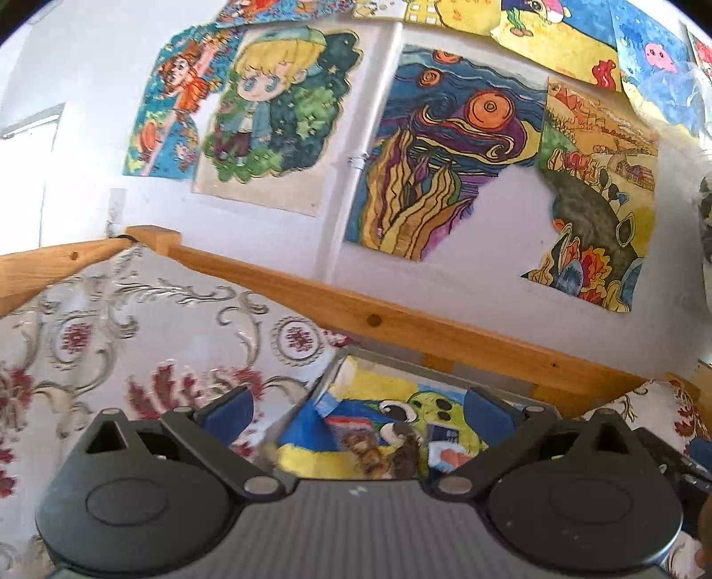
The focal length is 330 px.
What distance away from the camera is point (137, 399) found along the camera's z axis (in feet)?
0.82

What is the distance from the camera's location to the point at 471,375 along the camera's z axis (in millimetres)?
461

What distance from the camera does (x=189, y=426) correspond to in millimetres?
84

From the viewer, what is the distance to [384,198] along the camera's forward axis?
0.49 metres

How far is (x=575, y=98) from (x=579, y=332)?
0.41 meters

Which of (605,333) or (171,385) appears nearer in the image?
(171,385)

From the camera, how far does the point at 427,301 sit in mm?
514

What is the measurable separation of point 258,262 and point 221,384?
0.939ft

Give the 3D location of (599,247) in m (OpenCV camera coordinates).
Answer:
(0.404, -0.103, 0.441)

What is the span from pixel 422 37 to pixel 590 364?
0.61m

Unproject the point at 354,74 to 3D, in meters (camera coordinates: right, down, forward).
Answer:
(-0.008, -0.390, 0.449)

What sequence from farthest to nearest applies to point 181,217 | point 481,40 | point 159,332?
1. point 181,217
2. point 481,40
3. point 159,332

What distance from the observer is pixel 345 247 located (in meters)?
0.52

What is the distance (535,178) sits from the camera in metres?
0.44

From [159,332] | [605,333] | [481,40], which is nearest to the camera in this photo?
[159,332]

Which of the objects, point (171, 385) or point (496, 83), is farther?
point (496, 83)

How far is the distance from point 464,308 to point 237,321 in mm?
340

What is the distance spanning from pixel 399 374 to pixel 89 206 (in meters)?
0.84

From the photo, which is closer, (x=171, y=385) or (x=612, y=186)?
(x=171, y=385)

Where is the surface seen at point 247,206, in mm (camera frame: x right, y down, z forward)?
(-194, -176, 529)

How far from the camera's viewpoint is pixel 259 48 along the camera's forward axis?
45.9 centimetres

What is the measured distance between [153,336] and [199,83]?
20.93 inches

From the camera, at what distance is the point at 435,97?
0.44m
